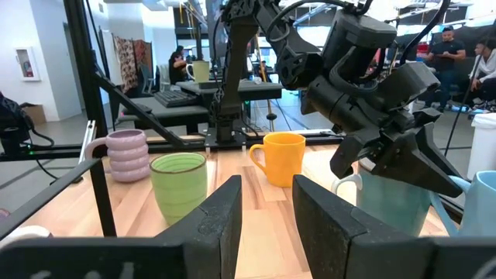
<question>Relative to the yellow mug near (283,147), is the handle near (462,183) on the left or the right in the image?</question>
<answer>Right</answer>
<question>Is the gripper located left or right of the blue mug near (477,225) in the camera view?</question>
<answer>Left</answer>
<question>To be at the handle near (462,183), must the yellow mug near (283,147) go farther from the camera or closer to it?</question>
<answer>Closer</answer>
